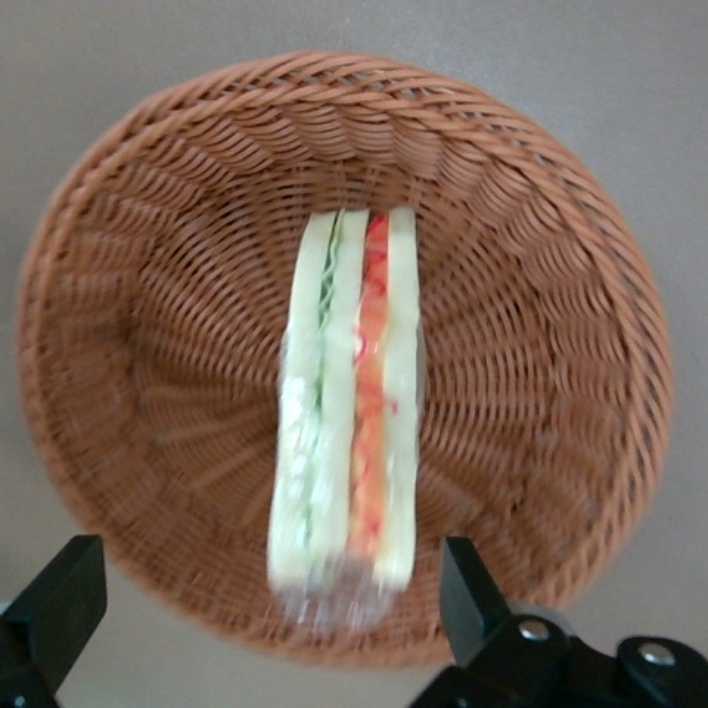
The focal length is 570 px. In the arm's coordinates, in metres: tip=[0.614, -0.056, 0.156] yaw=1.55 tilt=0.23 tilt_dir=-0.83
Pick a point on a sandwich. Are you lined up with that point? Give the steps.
Sandwich: pixel (345, 398)
Going straight down, the gripper lands at: (302, 477)
Offset right in the image ~ 0.013 m
Offset up in the image ~ 0.022 m
Image right, in the arm's axes = (cos(yaw), sin(yaw)) = (cos(1.55), sin(1.55)) = (0.021, 1.000)
Image up, in the arm's axes = (-sin(yaw), cos(yaw)) = (-1.000, 0.021)
Move = offset right * image right + offset up * image up = 0.013 * (0.021, 1.000) + 0.022 * (-1.000, 0.021) = (-0.022, 0.013) m
New position = tip + move = (0.614, -0.056) + (-0.022, 0.013) = (0.592, -0.043) m
Length of the move = sqrt((-0.022)**2 + 0.013**2) = 0.026 m
Lined up (within 0.02 m)? 0.026 >= 0.02, so no
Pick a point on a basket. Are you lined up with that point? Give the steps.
Basket: pixel (139, 295)
Going straight down, the gripper lands at: (302, 477)
Offset right in the image ~ -0.106 m
Offset up in the image ~ 0.040 m
Image right, in the arm's axes = (cos(yaw), sin(yaw)) = (cos(1.55), sin(1.55)) = (0.021, 1.000)
Image up, in the arm's axes = (-sin(yaw), cos(yaw)) = (-1.000, 0.021)
Move = offset right * image right + offset up * image up = -0.106 * (0.021, 1.000) + 0.040 * (-1.000, 0.021) = (-0.042, -0.105) m
New position = tip + move = (0.614, -0.056) + (-0.042, -0.105) = (0.572, -0.161) m
Length of the move = sqrt((-0.042)**2 + (-0.105)**2) = 0.113 m
Lined up (within 0.02 m)? 0.113 >= 0.02, so no
